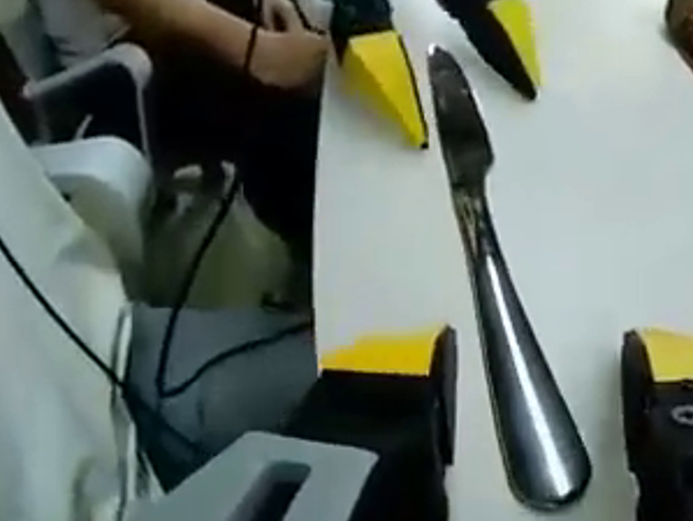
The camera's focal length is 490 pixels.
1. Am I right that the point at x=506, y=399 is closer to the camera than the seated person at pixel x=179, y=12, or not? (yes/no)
Yes.
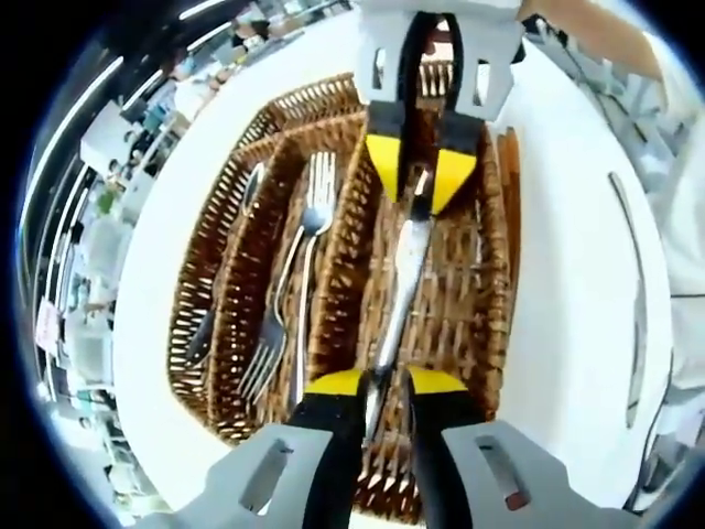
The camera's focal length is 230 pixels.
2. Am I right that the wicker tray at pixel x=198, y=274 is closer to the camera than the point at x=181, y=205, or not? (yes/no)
Yes.
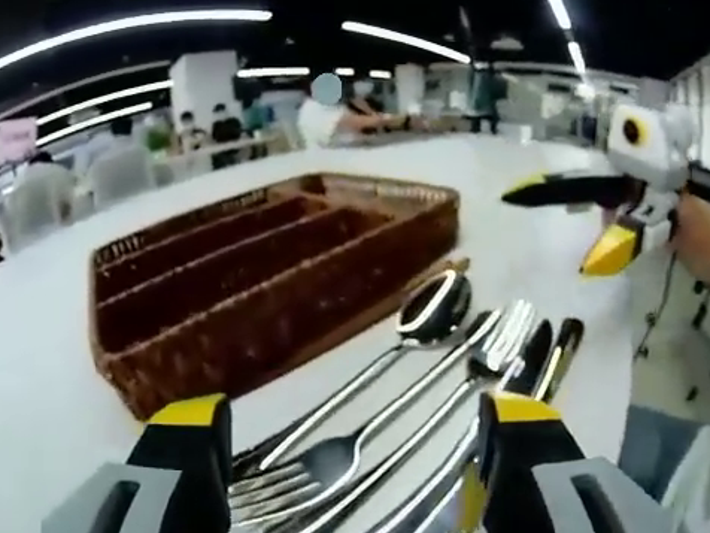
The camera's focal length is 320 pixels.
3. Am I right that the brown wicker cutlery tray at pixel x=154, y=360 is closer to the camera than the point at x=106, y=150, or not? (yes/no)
Yes.
